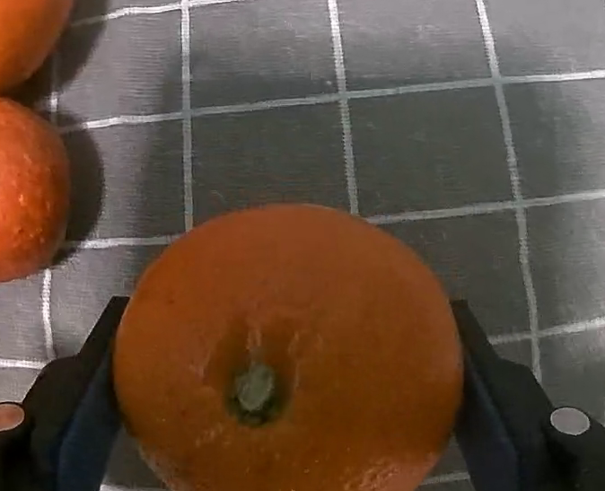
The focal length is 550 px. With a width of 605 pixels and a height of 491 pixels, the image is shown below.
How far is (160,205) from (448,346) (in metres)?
0.081

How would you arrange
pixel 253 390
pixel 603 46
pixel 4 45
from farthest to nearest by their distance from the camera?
pixel 603 46
pixel 4 45
pixel 253 390

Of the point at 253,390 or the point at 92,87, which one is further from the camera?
the point at 92,87

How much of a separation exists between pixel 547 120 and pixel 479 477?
90 mm

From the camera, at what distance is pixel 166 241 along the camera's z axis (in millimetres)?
136

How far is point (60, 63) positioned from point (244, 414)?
11.6 centimetres

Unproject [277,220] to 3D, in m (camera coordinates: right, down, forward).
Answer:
(-0.004, -0.004, 0.094)

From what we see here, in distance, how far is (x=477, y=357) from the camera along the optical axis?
9.5 cm

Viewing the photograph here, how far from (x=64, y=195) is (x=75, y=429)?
6.0 cm

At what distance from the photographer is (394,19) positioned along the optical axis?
13.6 cm

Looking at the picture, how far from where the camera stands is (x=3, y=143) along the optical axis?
10.4cm

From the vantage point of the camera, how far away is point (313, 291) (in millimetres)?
84

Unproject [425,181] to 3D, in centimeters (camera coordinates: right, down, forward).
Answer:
(3.0, -1.5, 13.2)

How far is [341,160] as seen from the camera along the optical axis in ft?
0.441

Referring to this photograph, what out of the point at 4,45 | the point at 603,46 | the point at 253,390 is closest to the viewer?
the point at 253,390

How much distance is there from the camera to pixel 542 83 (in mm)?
131

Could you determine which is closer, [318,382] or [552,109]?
[318,382]

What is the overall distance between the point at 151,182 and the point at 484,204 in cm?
8.4

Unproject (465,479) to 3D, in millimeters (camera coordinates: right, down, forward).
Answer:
(39, 57, 121)

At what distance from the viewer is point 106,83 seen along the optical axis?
0.462ft

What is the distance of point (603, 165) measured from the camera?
4.98 inches

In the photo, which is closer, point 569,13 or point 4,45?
point 4,45

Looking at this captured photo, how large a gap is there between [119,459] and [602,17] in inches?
6.89
